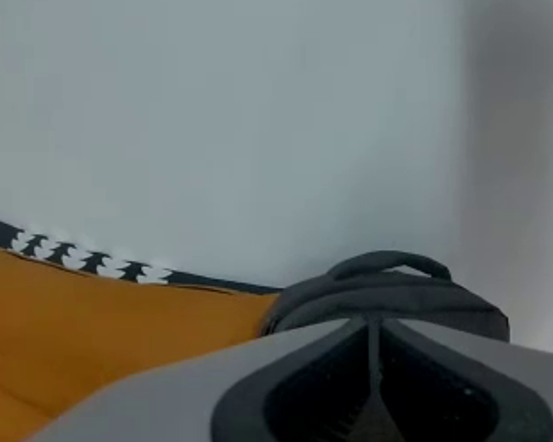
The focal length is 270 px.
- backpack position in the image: <389, 287>
